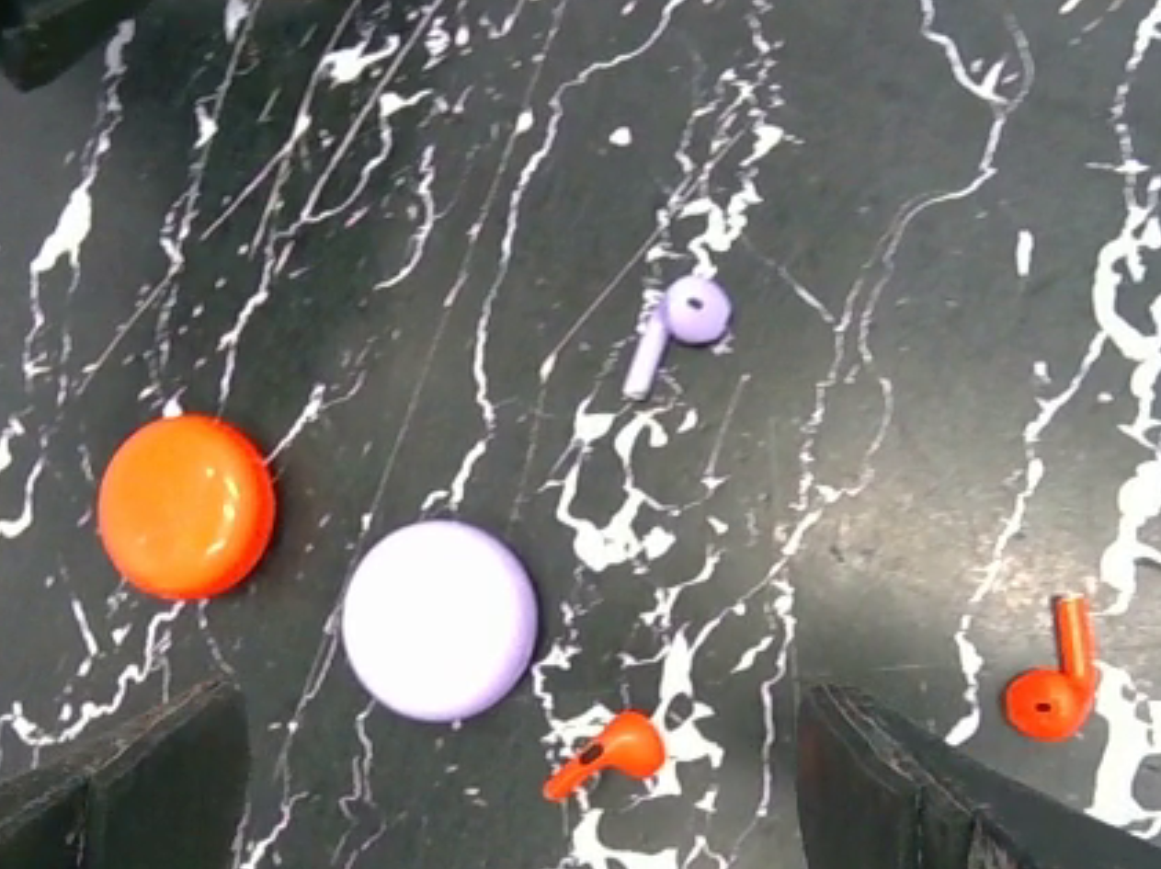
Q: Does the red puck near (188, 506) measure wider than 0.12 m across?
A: No
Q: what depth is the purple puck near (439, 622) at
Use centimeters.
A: The depth is 26.0 cm.
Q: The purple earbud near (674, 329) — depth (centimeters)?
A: Roughly 26.0 cm.
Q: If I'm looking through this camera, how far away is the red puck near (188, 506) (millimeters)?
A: Approximately 281 mm.
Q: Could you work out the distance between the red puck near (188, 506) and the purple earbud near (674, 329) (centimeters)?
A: approx 13.2 cm
